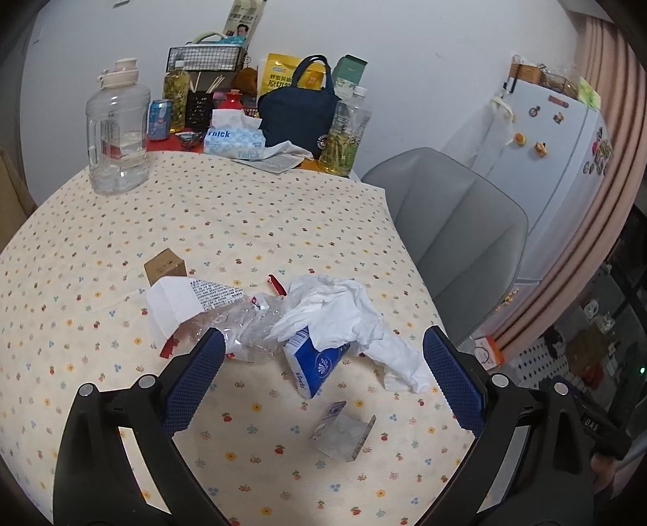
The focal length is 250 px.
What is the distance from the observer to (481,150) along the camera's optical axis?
3.159 ft

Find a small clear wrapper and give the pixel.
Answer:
[343, 435]

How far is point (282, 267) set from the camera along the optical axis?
0.969 feet

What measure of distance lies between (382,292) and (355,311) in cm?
14.4

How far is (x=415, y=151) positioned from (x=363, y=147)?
1.345 feet

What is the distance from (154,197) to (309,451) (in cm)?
39.6

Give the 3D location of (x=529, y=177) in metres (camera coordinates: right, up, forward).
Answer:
(0.862, 0.354, 0.736)

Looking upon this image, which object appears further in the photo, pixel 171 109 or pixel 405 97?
pixel 405 97

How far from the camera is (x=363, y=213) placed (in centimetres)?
46.9

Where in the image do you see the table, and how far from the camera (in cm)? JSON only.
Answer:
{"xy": [241, 219], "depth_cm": 34.5}

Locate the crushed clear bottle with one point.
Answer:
[241,321]

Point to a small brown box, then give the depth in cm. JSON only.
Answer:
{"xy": [165, 266], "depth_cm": 18.5}

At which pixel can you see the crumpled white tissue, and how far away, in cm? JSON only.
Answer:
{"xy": [343, 316], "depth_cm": 17.7}

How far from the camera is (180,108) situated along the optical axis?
1.815ft

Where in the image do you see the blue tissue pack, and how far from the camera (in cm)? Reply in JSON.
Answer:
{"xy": [315, 361], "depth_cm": 17.4}

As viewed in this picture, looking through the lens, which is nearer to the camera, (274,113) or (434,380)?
(434,380)

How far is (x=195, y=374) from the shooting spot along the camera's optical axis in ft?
0.260

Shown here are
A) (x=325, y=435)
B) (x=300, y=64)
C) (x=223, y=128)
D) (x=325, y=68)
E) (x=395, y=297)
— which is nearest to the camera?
(x=325, y=435)

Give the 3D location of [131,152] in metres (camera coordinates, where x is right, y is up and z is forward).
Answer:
(-0.317, 0.181, 0.291)

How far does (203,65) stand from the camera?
547 mm

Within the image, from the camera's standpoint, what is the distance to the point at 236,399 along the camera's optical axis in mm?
167

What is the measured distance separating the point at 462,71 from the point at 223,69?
984 mm

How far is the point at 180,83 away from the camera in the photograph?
49.3 cm
